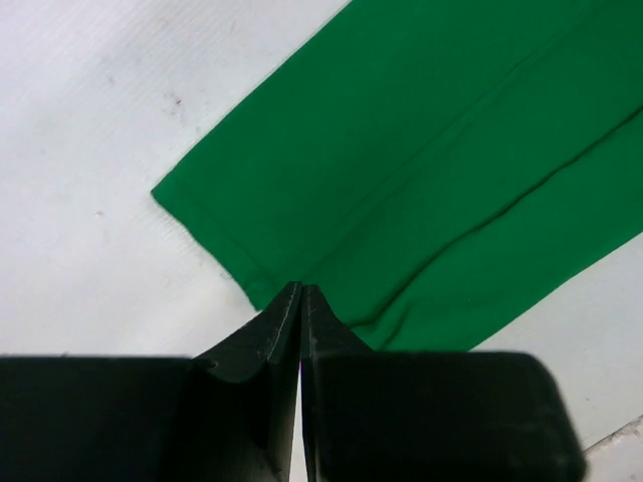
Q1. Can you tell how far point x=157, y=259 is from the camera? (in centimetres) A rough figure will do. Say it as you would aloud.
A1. twenty-eight centimetres

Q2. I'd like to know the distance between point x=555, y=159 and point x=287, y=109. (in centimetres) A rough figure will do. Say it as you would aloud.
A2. nineteen centimetres

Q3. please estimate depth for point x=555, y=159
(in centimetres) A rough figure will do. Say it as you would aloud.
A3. twenty-seven centimetres

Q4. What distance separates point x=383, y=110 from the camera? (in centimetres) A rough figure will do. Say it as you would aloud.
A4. twenty-six centimetres

